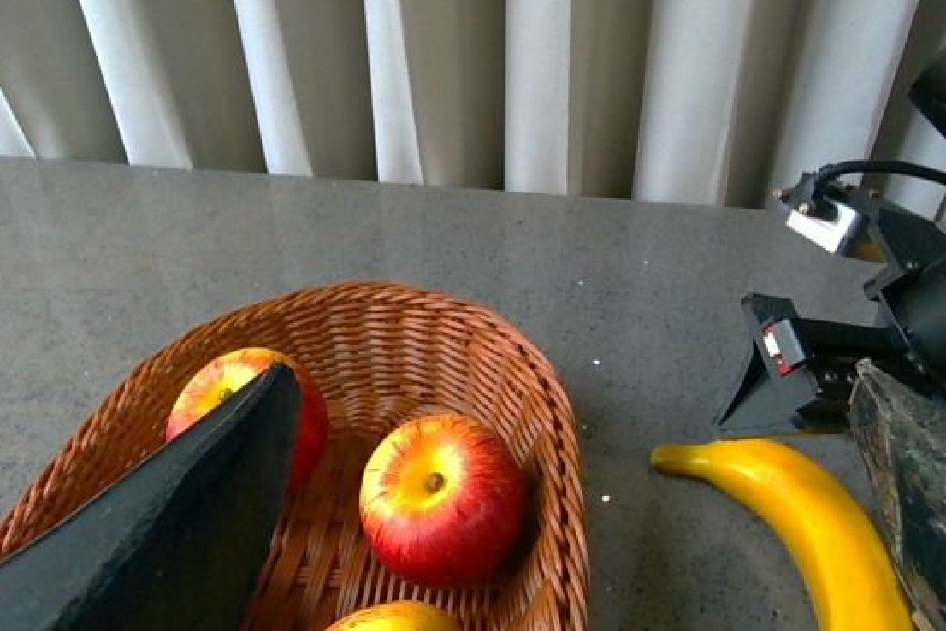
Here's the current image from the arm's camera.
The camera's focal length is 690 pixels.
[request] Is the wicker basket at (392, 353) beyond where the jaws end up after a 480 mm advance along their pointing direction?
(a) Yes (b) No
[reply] (b)
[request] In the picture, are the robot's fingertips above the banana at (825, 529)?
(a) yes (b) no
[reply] (a)
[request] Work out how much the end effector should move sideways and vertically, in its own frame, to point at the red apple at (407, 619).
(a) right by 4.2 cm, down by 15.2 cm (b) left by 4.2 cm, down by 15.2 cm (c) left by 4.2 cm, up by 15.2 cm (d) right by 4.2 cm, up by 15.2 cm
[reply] (b)
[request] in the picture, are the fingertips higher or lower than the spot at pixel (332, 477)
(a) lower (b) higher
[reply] (b)
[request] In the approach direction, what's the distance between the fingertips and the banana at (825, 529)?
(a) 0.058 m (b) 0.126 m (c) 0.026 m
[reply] (b)
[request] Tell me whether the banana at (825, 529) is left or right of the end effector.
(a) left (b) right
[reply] (b)
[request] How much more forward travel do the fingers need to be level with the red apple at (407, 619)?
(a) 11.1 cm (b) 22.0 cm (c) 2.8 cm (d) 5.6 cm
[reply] (d)
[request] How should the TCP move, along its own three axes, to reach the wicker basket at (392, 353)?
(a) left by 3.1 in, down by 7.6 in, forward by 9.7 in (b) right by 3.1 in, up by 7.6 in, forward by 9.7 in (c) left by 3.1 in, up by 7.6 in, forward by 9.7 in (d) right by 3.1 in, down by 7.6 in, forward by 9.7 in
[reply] (a)
